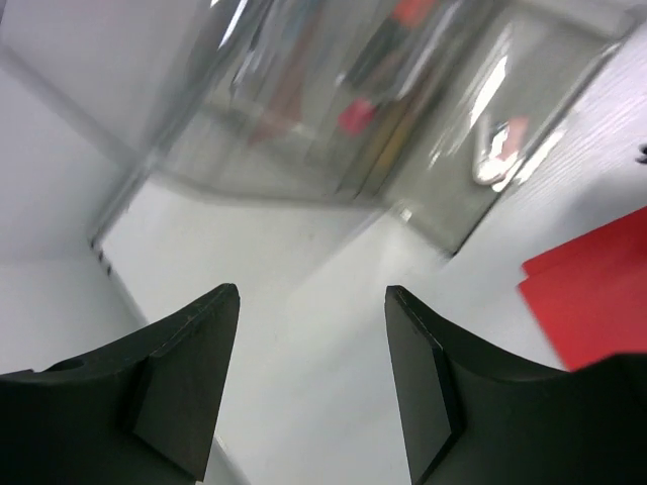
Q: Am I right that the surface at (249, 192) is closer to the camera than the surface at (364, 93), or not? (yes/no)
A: No.
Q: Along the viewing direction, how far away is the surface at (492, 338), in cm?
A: 40.2cm.
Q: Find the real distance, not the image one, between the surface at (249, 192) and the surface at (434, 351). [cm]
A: roughly 45.7cm
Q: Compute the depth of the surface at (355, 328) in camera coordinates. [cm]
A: Close to 46.5cm.
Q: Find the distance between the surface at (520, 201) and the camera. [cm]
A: Estimated at 38.4cm.
